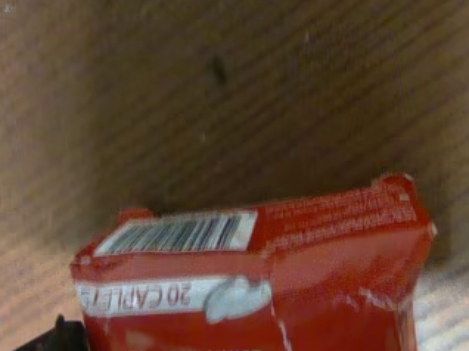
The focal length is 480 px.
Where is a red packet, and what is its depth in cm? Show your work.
Location: (245, 300)
Opposite edges: (84, 315), (410, 315)
Size in pixels = 410 - 84 = 326 px
True size ≈ 5.8 cm
Distance from the camera = focal length × true size / size in pixels = 480 × 5.8 / 326 = 8.5 cm
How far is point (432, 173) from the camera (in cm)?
11.3
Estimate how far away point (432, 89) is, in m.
0.109
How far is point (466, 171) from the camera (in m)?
0.112
